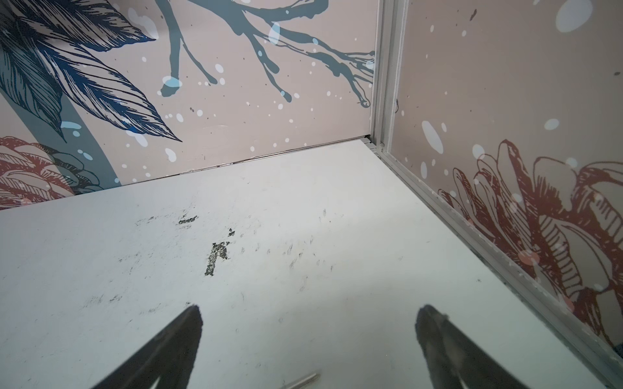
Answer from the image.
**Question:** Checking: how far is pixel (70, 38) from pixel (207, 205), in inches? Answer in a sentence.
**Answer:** The real-world distance between pixel (70, 38) and pixel (207, 205) is approximately 12.6 in.

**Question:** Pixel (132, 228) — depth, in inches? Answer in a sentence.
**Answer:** The range from the camera to pixel (132, 228) is 12.6 in.

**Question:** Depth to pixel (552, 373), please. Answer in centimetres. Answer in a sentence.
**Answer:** From the lens, pixel (552, 373) is about 15.8 cm away.

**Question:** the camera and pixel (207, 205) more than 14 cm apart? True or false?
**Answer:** true

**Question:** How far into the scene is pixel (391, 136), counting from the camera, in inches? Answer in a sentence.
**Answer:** In this image, the depth of pixel (391, 136) is roughly 19.4 in.

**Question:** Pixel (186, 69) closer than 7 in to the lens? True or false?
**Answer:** false

